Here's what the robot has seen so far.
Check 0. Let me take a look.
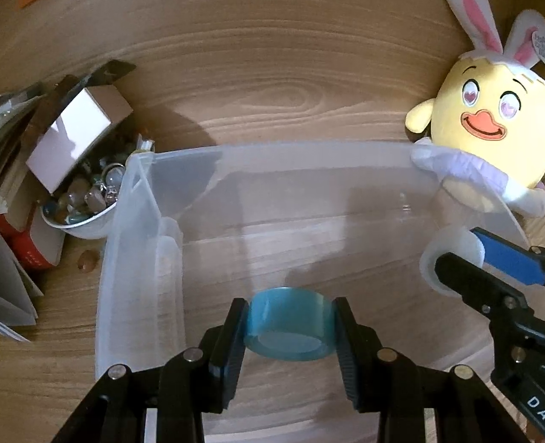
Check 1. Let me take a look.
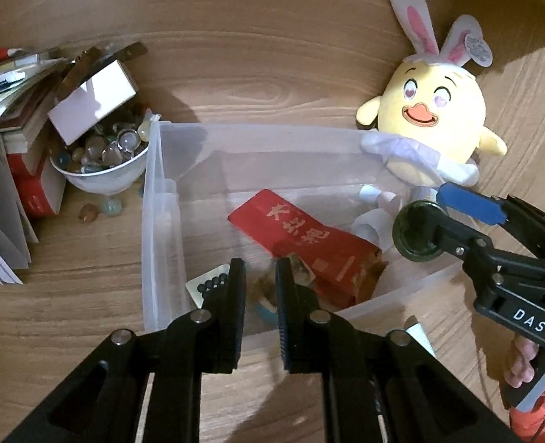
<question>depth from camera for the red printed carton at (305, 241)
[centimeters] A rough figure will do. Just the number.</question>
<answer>21</answer>
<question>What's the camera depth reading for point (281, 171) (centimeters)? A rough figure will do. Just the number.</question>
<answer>25</answer>
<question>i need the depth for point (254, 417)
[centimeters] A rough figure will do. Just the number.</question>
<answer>13</answer>
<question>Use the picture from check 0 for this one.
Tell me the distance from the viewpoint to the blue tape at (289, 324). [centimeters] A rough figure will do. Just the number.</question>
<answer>9</answer>
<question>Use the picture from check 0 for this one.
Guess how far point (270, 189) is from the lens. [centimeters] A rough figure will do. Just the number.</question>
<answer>18</answer>
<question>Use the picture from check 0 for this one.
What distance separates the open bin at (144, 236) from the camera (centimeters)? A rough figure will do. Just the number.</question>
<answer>14</answer>
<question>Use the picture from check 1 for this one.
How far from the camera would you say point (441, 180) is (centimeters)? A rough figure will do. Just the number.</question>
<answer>23</answer>
